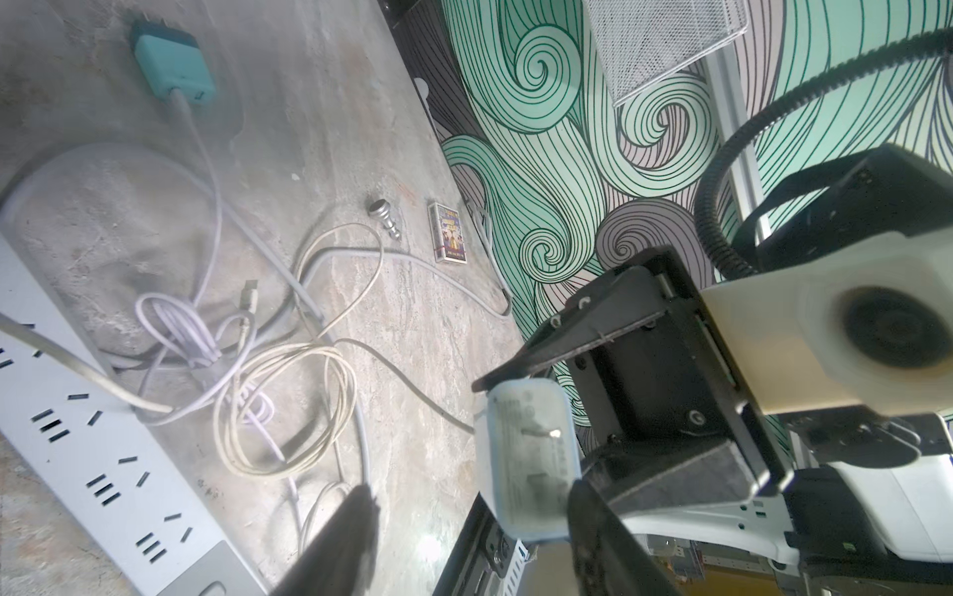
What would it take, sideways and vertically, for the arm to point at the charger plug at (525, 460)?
1.7 centimeters right; 0.3 centimeters up.
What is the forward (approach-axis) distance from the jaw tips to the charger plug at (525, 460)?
0.8 centimeters.
